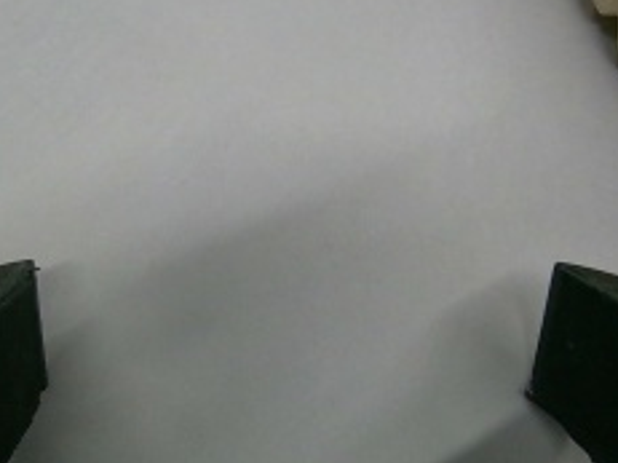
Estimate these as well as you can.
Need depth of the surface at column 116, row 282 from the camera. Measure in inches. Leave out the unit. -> 4.2
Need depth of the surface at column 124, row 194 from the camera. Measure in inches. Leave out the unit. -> 4.5
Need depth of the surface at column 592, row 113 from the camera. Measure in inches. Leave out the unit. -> 5.4
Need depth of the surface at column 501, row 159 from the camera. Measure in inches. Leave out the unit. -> 5.1
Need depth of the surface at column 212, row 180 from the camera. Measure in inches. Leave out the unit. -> 4.7
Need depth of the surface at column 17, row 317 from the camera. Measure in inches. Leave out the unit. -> 3.0
